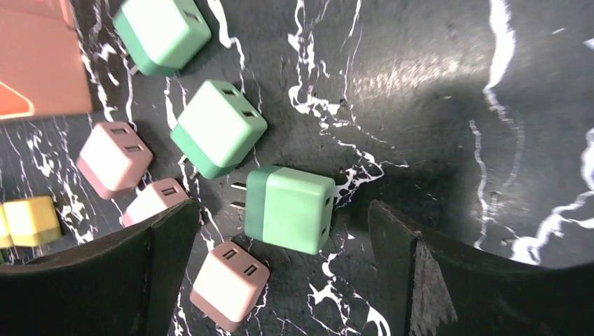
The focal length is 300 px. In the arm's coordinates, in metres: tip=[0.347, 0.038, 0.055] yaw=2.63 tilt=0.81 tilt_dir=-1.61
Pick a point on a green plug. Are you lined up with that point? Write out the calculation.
Green plug: pixel (289, 194)
Spot straight below the gripper: (291, 201)
Error right in the image ≈ -0.001 m
Error up in the image ≈ 0.004 m
Image right, in the arm's axes = (cos(yaw), sin(yaw)) = (cos(2.63), sin(2.63)) = (-0.872, 0.490)
Image up, in the arm's axes = (-sin(yaw), cos(yaw)) = (-0.490, -0.872)
Move = error right × image right + error up × image up = -0.001 × (-0.872, 0.490) + 0.004 × (-0.490, -0.872) = (-0.001, -0.004) m
Target = tip + move = (0.347, 0.038) + (-0.001, -0.004) = (0.346, 0.034) m
Length of the move = √((-0.001)² + (-0.004)²) = 0.004 m
Lined up (within 0.02 m)? 0.004 < 0.02, so yes
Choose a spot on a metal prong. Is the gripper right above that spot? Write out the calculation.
Metal prong: pixel (238, 185)
Spot straight below the gripper: (291, 201)
Error right in the image ≈ -0.051 m
Error up in the image ≈ -0.001 m
Image right, in the arm's axes = (cos(yaw), sin(yaw)) = (cos(2.63), sin(2.63)) = (-0.872, 0.490)
Image up, in the arm's axes = (-sin(yaw), cos(yaw)) = (-0.490, -0.872)
Move = error right × image right + error up × image up = -0.051 × (-0.872, 0.490) + (-0.001) × (-0.490, -0.872) = (0.045, -0.024) m
Target = tip + move = (0.347, 0.038) + (0.045, -0.024) = (0.392, 0.014) m
Length of the move = √(0.045² + (-0.024)²) = 0.051 m
Lined up (within 0.02 m)? 0.051 ≥ 0.02, so no
